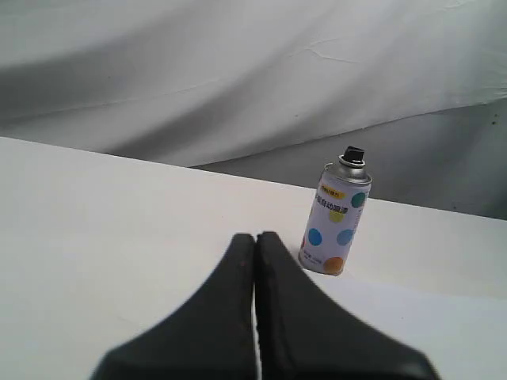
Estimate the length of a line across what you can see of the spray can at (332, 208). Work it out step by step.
Real size ≈ 5.8 cm
Endpoints: (313, 202), (359, 218)
Size in the image = √((359 - 313)² + (218 - 202)²) = 49 px
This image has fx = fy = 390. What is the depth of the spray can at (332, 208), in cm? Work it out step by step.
Depth = focal length × real size / size in the image = 390 × 5.8 / 49 = 46.2 cm
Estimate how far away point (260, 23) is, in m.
0.83
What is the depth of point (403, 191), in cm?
109.2
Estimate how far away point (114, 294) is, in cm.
40.0
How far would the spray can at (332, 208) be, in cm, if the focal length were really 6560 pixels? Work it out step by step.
Depth = focal length × real size / size in the image = 6560 × 5.8 / 49 = 776.5 cm
